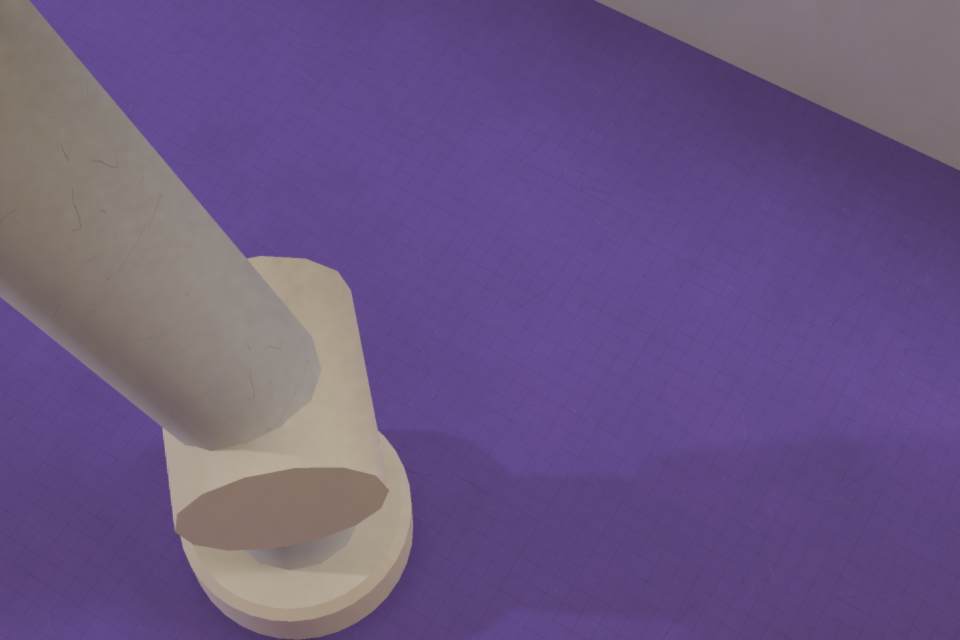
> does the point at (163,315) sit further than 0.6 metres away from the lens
nope
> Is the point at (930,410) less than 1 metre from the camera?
yep
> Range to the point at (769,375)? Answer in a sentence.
It's roughly 0.68 metres from the lens.
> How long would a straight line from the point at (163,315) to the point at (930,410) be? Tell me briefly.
roughly 0.40 metres
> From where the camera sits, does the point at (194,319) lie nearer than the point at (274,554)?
yep
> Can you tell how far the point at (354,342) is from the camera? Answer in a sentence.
It's 0.52 metres away.
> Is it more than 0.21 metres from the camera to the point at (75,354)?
yep
